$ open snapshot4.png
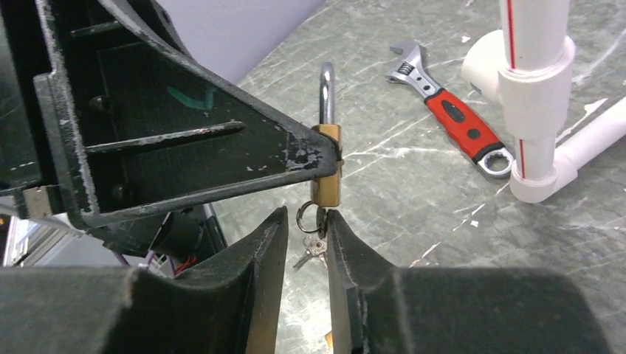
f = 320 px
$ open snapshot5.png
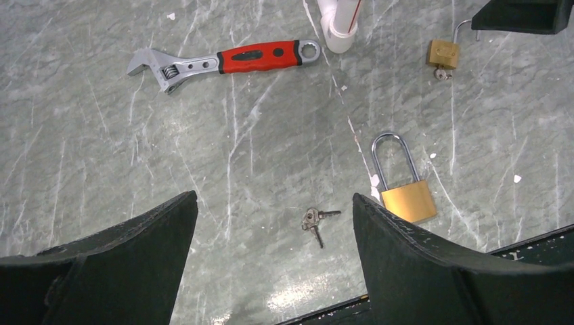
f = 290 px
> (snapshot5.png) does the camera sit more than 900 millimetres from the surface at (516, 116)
No
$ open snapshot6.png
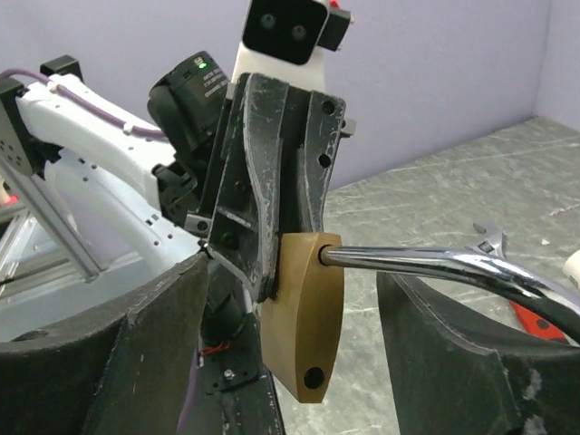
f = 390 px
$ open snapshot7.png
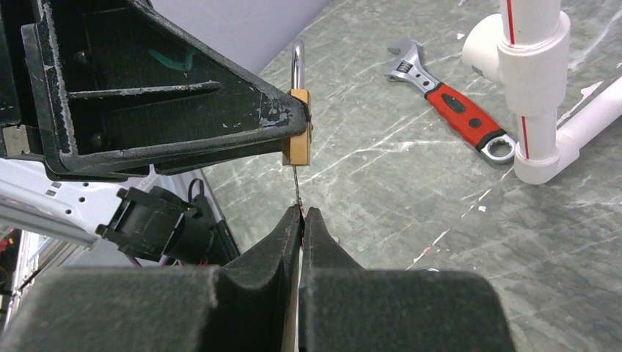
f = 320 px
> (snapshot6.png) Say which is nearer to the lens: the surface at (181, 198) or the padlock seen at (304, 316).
That's the padlock seen at (304, 316).
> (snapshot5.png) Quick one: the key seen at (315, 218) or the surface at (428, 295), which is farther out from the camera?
The key seen at (315, 218) is farther.
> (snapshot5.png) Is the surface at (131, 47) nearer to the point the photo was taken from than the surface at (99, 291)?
No
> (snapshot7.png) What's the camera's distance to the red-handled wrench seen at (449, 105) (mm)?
Estimated at 376 millimetres.
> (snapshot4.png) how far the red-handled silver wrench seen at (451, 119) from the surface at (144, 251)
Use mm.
The distance is about 395 millimetres.
